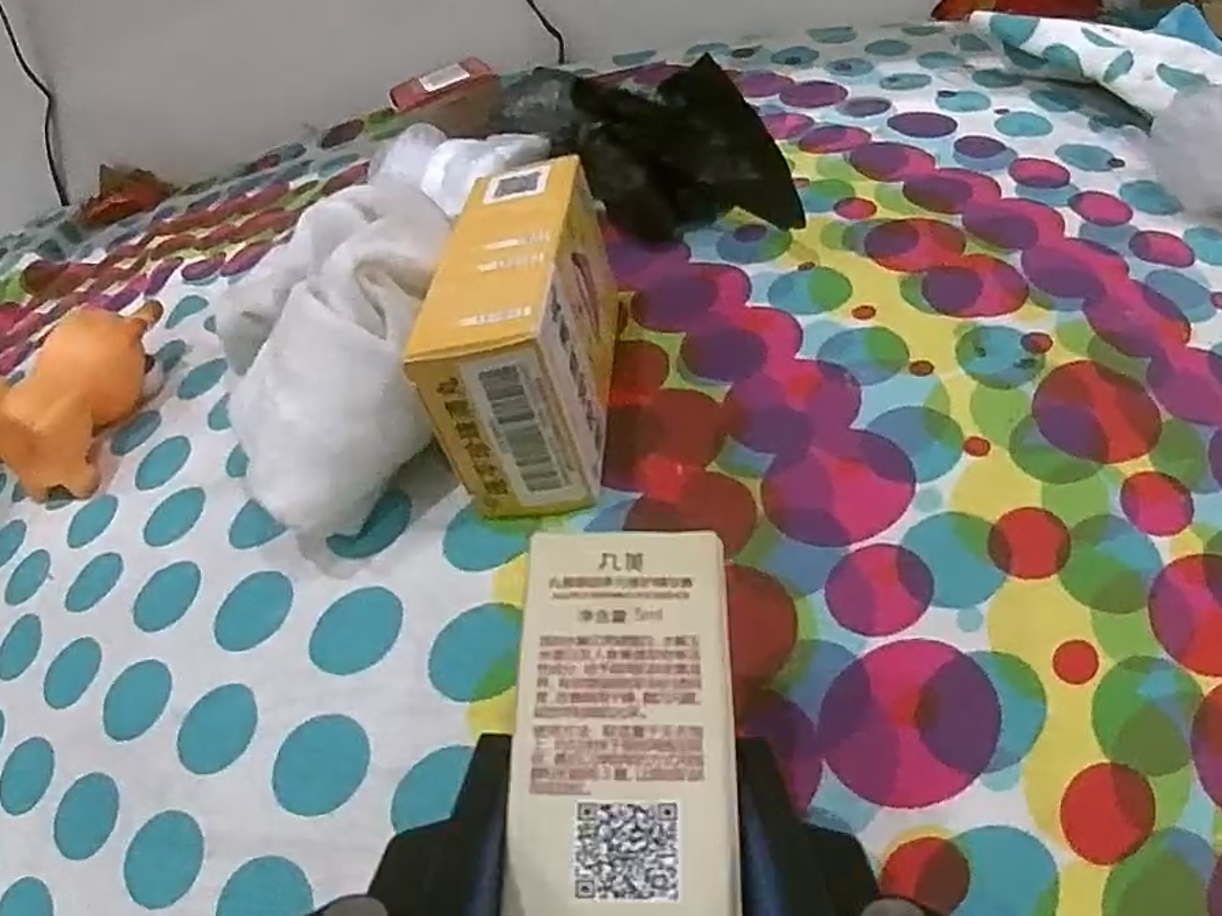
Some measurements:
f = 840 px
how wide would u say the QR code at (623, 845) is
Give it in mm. Somewhere near 13 mm.
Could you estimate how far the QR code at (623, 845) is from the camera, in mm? The camera is 99 mm from the QR code at (623, 845).
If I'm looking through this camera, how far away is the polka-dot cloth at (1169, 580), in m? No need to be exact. Close to 0.15 m.
